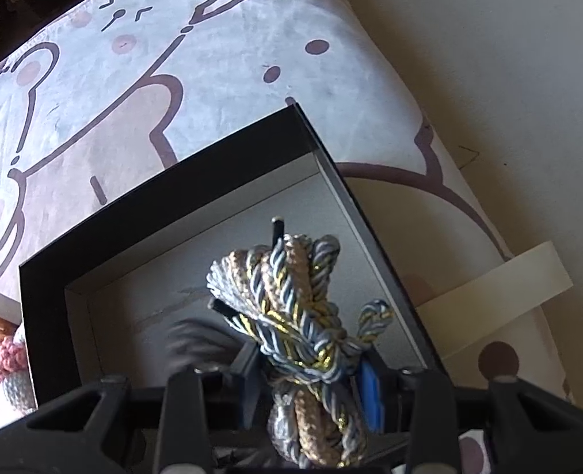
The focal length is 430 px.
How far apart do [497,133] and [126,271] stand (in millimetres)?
415

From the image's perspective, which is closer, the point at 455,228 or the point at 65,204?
the point at 455,228

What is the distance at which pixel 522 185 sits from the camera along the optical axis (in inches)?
16.34

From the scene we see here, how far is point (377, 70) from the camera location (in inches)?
12.53

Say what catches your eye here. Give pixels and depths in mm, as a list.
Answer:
- white sheet [212,19]: 387 mm
- pale strip [498,296]: 220 mm

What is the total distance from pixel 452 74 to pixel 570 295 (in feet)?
1.017

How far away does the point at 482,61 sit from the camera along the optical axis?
1.619 ft

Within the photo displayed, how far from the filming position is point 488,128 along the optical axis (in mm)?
453

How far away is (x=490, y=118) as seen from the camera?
18.00 inches

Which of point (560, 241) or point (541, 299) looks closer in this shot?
point (541, 299)

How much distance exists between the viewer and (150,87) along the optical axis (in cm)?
36.5

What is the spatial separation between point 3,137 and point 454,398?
0.539 meters

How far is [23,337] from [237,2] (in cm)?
35.7

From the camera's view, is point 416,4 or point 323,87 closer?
point 323,87

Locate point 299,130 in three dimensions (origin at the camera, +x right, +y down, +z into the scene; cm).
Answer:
(0.4, -5.9, 23.3)

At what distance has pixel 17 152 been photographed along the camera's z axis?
398mm

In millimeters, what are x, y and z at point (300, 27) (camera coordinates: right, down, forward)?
(6, -184, 347)

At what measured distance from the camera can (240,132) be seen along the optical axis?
22.1 cm
